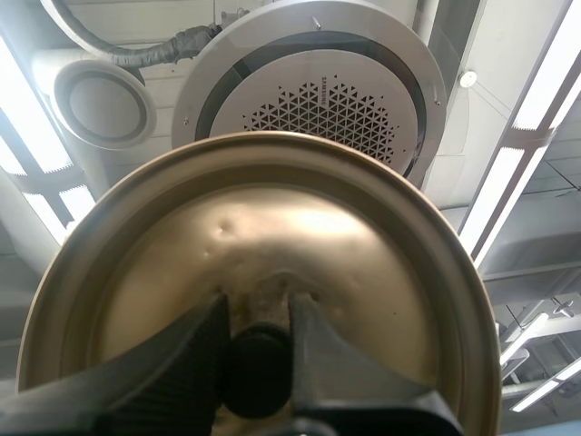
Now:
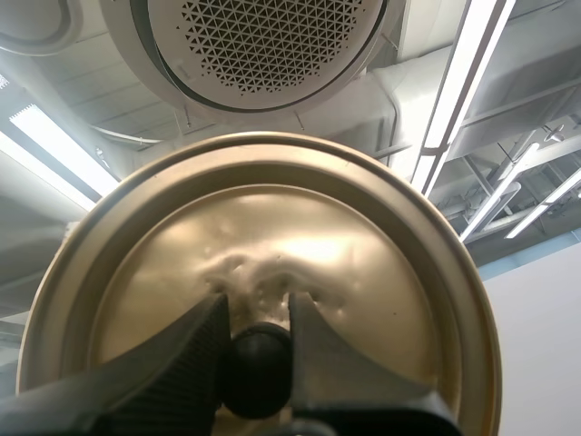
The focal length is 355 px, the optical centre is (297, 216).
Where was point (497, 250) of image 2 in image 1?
[503, 422]
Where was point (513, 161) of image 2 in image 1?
[521, 326]
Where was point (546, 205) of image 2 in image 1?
[558, 382]
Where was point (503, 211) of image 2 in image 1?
[509, 377]
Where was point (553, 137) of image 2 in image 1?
[562, 311]
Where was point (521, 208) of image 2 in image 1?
[529, 379]
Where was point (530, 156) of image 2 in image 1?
[539, 325]
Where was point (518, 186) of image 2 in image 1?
[527, 354]
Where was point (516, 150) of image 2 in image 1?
[524, 315]
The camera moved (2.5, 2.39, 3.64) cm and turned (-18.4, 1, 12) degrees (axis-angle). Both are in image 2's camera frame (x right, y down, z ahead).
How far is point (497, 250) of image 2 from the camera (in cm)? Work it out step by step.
In image 1: (503, 422)
Lens distortion: small
With the camera's turn undone = (503, 422) rotated by (18.4, -1, -12) degrees = (498, 250)
Parallax in x = 498 − 497 = 1 px, too small to triangulate
Estimated depth ≈ 371.1 cm
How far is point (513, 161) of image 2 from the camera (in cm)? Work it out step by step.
In image 1: (521, 326)
Lens distortion: small
With the camera's turn undone = (521, 326) rotated by (18.4, -1, -12) degrees = (513, 163)
Parallax in y = 163 − 161 = 2 px, too small to triangulate
Estimated depth ≈ 253.9 cm
